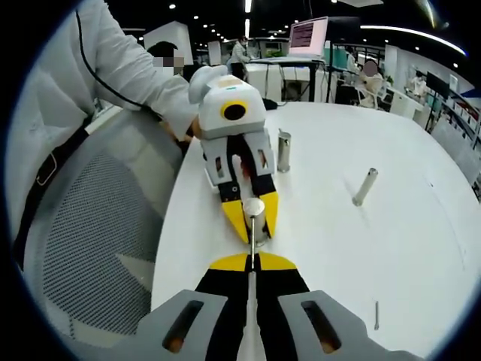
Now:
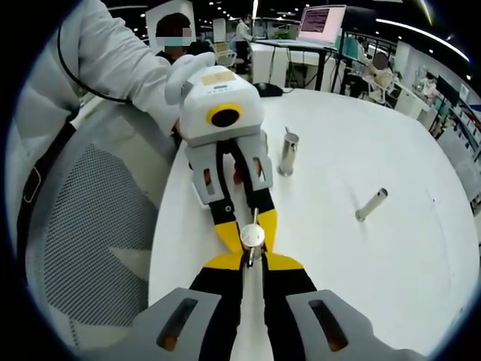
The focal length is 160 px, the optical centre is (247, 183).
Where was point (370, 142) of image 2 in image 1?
[362, 140]
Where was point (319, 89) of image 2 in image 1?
[312, 101]
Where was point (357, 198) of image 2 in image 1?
[352, 186]
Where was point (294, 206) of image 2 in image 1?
[292, 196]
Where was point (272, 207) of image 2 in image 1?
[273, 190]
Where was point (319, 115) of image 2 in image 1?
[312, 122]
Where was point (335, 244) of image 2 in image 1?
[336, 226]
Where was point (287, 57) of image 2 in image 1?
[280, 75]
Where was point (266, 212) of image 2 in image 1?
[268, 194]
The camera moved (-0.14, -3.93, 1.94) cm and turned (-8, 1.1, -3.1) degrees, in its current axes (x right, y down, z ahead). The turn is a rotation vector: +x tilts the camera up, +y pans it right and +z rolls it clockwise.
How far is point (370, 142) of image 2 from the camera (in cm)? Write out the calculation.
Same point in image 1: (362, 140)
Lens distortion: too large to triangulate
Estimated depth: about 28.9 cm
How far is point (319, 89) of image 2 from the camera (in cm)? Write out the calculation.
Same point in image 1: (312, 101)
Lens distortion: too large to triangulate
Estimated depth: about 71.7 cm
